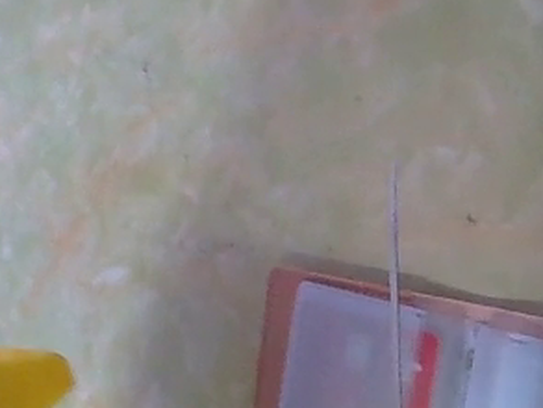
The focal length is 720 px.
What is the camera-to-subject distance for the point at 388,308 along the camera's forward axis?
7.79 inches

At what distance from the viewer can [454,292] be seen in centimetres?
19.3

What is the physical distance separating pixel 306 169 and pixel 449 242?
0.211 feet

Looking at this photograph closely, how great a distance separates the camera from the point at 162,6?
1.064 feet

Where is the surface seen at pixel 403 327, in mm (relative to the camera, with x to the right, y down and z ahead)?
(36, 34, 194)

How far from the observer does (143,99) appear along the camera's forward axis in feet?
1.07

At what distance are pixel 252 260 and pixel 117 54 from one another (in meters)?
0.14

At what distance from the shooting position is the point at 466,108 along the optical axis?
0.654ft

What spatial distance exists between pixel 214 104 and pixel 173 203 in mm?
43

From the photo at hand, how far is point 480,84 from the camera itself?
19.7 centimetres

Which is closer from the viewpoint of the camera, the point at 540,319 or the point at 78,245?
the point at 540,319

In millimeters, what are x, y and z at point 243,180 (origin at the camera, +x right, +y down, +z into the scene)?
(-9, -8, 269)

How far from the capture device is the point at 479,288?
0.614 feet

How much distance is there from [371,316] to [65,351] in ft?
0.65

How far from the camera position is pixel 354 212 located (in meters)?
0.23

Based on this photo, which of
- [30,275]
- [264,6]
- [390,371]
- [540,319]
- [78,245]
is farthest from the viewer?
[30,275]

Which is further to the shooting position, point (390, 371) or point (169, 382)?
point (169, 382)

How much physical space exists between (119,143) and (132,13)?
2.25 inches

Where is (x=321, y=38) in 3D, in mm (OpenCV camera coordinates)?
(17, -54, 248)

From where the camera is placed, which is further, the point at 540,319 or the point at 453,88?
the point at 453,88

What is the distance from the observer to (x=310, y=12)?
0.832 feet

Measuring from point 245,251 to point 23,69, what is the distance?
0.22 m

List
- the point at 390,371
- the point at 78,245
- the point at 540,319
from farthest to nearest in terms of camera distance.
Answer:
the point at 78,245
the point at 390,371
the point at 540,319
